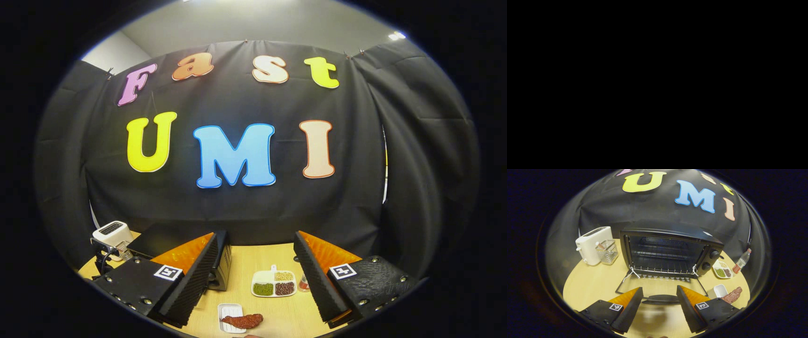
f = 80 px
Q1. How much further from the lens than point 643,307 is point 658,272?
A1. 138 mm

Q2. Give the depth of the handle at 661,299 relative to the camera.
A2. 213 mm

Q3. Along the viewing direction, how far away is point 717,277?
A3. 295 mm

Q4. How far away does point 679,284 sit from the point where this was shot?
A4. 274 mm

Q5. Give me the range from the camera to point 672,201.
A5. 384 mm

